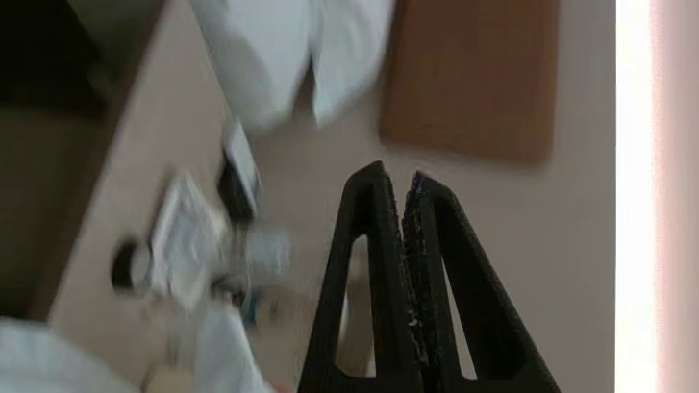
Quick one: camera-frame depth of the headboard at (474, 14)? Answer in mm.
1244 millimeters
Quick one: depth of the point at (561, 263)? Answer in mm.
1017 millimeters
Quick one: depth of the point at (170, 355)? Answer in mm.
814 millimeters
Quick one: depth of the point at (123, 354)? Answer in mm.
669 millimeters
